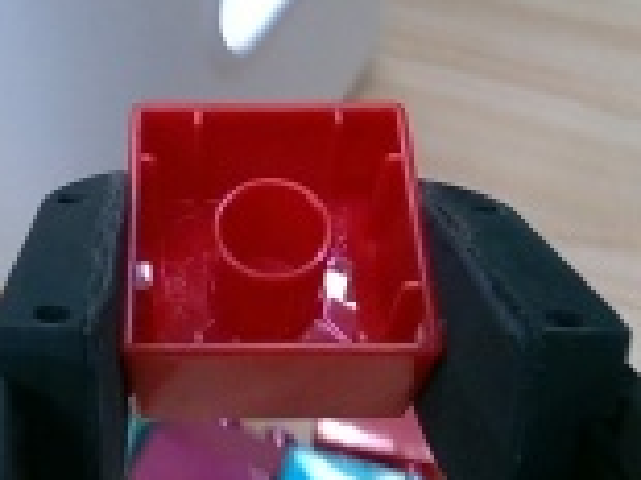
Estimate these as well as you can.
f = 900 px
Give me the depth of the surface at (43, 35).
A: 164 mm B: 335 mm C: 81 mm D: 40 mm
Answer: A: 164 mm
How distant is the surface at (179, 221) from the surface at (316, 47)?
A: 317 mm B: 79 mm C: 636 mm D: 158 mm
Answer: D: 158 mm
How far from the camera would you say the surface at (266, 39) is?
A: 347 mm B: 542 mm C: 222 mm
Answer: C: 222 mm
Guess how far the surface at (630, 233) is from the lens.
A: 61 mm B: 631 mm C: 290 mm D: 134 mm
Answer: C: 290 mm
Could you check if the surface at (316, 47) is closer to the camera than 400 mm?
A: Yes B: No
Answer: A: Yes
If you measured straight from the surface at (266, 39) to the surface at (43, 35) with a ruler, what would you get?
A: 71 mm B: 152 mm C: 224 mm D: 104 mm
Answer: A: 71 mm
What's the range from the camera to the surface at (179, 221)?
A: 173 mm B: 112 mm
Answer: B: 112 mm
Estimate the camera's range to the surface at (212, 279).
A: 222 mm B: 103 mm
Answer: B: 103 mm
